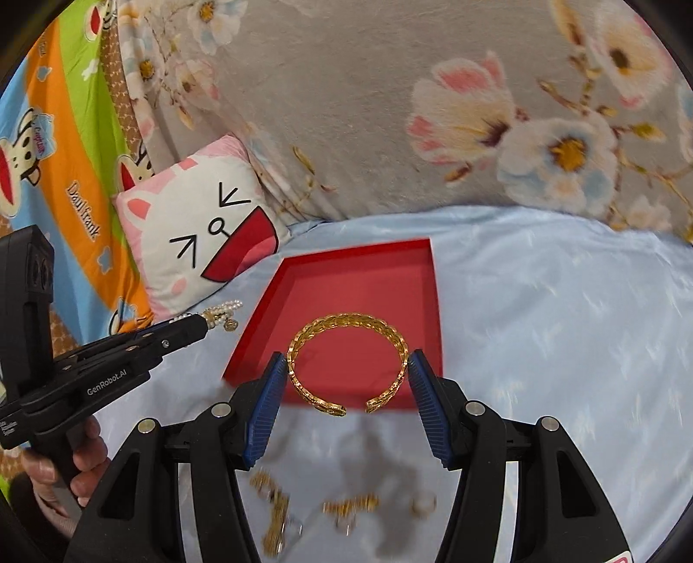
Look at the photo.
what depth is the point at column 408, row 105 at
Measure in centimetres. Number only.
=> 32.2
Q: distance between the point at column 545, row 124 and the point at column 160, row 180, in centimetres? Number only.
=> 72.7
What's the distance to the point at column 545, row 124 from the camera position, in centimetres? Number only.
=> 24.5
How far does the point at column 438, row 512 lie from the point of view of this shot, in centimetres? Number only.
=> 15.9
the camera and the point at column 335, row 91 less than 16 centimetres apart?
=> no
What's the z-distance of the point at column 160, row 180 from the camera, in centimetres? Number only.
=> 45.5
